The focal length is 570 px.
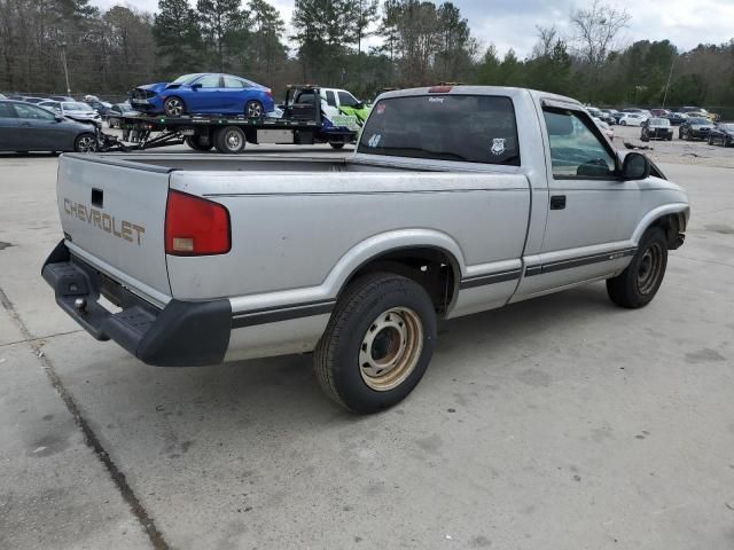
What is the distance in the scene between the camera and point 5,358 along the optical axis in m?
3.68

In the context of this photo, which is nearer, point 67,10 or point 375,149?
point 375,149

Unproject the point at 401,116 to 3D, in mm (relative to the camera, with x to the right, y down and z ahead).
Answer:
(260, -1180, 4227)

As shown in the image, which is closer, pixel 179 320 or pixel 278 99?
pixel 179 320

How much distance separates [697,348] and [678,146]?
33811mm

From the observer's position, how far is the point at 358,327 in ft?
9.12

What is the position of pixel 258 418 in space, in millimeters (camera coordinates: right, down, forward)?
(-585, 778, 3072)

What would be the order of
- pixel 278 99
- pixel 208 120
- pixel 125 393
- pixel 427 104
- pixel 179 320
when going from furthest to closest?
pixel 278 99, pixel 208 120, pixel 427 104, pixel 125 393, pixel 179 320

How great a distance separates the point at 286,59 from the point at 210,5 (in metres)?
11.4

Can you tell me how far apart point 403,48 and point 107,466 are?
191 feet

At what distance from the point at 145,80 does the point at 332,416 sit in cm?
8284

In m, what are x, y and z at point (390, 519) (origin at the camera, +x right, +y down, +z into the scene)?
(0.10, 1.00, 2.32)

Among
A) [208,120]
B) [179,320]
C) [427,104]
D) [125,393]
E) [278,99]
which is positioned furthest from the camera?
[278,99]

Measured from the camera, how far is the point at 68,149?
15.9 m

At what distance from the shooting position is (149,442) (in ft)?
9.22

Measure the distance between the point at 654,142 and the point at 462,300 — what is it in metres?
36.6

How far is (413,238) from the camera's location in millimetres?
2844

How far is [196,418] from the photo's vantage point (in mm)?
3049

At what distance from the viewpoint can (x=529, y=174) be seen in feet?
11.3

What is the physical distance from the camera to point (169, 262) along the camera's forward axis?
2.30 m

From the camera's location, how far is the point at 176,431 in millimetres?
2922

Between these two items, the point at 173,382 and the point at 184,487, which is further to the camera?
the point at 173,382

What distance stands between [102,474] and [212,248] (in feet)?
3.93
